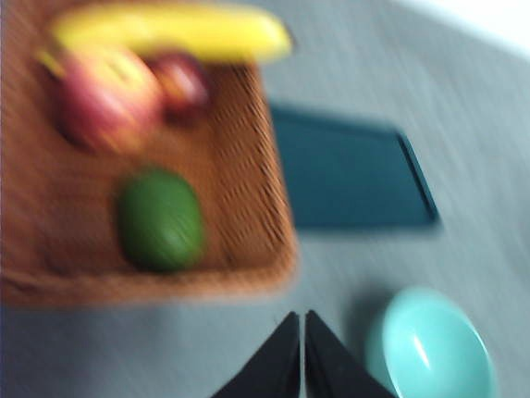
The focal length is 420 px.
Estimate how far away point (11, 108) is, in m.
0.255
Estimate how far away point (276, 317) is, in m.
0.348
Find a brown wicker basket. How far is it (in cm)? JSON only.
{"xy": [62, 258], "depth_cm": 28.4}
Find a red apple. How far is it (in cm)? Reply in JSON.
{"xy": [109, 92], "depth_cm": 28.4}
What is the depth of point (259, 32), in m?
0.362
